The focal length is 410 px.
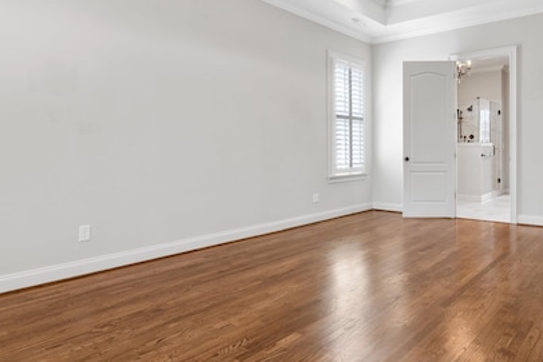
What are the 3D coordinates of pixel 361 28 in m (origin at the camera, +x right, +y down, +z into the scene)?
(1.42, -2.38, 6.21)

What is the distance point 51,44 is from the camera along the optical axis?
11.4 feet

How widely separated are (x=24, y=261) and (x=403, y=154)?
16.6ft

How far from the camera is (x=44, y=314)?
2905mm

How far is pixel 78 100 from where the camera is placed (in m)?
3.63

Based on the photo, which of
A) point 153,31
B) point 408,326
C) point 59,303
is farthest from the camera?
point 153,31

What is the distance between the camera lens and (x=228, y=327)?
2.52 m

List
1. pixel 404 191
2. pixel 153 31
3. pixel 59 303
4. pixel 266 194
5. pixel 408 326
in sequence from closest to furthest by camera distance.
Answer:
pixel 408 326 < pixel 59 303 < pixel 153 31 < pixel 266 194 < pixel 404 191

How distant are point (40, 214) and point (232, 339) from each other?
6.65ft

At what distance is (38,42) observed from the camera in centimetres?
340

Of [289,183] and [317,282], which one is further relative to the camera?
[289,183]

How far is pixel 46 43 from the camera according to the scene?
344 centimetres

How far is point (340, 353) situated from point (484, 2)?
496 cm

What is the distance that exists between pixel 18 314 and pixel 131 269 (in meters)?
1.04

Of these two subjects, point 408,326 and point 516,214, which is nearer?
point 408,326

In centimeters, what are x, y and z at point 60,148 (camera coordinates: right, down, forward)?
(-167, -27, 355)

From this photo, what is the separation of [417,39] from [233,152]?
3721mm

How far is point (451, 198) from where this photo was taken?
6.04m

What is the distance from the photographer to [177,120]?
4278 mm

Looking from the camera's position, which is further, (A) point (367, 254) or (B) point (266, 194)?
(B) point (266, 194)

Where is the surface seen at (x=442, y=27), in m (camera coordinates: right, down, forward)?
(2.60, -2.34, 5.92)

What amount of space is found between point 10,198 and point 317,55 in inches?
161

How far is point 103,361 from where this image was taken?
2214 mm
